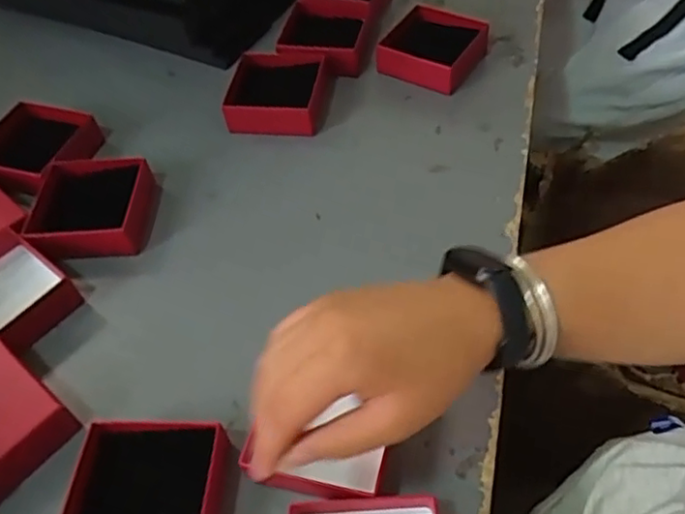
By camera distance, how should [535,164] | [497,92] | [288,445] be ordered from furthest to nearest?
[535,164] → [497,92] → [288,445]

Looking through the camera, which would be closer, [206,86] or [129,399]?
[129,399]

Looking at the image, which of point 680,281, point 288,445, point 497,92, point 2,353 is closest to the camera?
point 288,445

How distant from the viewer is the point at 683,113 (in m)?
0.904

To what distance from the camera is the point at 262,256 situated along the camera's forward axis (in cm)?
53.6

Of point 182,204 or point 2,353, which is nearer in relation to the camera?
point 2,353

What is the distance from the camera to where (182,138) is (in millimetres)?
639

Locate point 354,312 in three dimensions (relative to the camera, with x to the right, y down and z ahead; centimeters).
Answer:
(0.6, 2.5, 28.8)

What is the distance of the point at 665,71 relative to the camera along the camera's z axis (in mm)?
851

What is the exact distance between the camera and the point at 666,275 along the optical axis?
1.152 ft

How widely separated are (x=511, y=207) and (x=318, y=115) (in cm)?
21.1

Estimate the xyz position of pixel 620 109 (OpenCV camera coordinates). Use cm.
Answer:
(39.4, -20.8, 88.2)

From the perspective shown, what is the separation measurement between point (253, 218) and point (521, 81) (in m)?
0.320

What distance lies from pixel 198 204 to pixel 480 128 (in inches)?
10.87

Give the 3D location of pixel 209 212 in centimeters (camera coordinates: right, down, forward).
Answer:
(-11.9, -4.0, 57.1)

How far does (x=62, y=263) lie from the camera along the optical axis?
1.794 ft

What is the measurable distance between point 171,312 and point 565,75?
24.99 inches

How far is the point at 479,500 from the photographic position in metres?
0.397

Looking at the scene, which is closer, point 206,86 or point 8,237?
point 8,237

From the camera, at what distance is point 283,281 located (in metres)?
0.520

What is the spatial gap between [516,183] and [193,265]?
0.291 m

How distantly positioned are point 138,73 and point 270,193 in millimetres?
272

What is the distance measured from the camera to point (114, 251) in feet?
1.765
